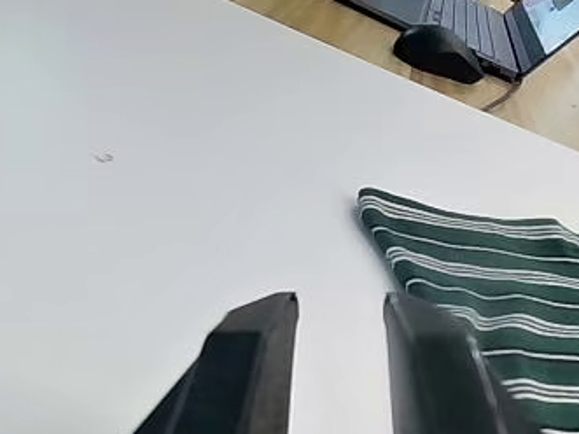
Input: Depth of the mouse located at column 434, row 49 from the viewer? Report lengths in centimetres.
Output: 50.5 centimetres from the camera.
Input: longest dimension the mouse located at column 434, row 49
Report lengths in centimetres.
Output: That's around 8.2 centimetres.
